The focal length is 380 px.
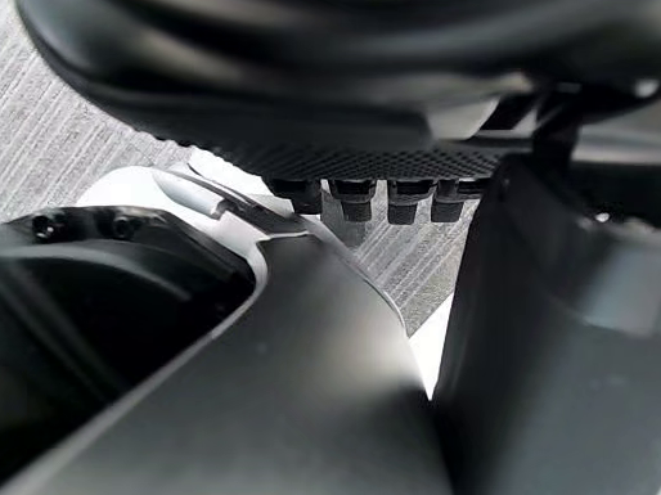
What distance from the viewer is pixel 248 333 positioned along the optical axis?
69 mm

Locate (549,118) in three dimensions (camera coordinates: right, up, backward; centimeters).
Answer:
(3.1, 1.8, -5.3)

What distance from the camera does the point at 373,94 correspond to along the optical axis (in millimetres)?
51

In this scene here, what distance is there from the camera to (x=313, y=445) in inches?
2.11

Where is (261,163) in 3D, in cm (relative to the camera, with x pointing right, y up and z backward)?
(-1.4, 1.7, -8.4)

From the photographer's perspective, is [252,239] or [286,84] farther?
[252,239]

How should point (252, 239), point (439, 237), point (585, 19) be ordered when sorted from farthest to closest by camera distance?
point (439, 237) > point (252, 239) > point (585, 19)

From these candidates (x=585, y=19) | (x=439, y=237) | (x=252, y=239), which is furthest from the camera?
(x=439, y=237)

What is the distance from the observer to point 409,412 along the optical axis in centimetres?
7.1

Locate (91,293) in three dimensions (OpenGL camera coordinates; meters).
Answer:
(-0.048, -0.010, -0.082)

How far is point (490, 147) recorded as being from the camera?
0.219ft

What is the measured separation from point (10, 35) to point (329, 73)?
2.480 feet

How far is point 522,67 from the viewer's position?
4.5 centimetres

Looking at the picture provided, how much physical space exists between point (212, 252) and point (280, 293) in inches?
1.51

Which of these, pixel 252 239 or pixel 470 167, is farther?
pixel 252 239

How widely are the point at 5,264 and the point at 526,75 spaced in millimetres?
93

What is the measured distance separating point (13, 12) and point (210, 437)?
2.534ft

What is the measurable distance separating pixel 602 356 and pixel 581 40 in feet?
0.117

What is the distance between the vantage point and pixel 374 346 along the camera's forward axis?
0.274 feet

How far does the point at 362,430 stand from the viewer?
60 mm

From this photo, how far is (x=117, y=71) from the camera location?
0.055 m

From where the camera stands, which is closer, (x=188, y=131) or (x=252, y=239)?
(x=188, y=131)
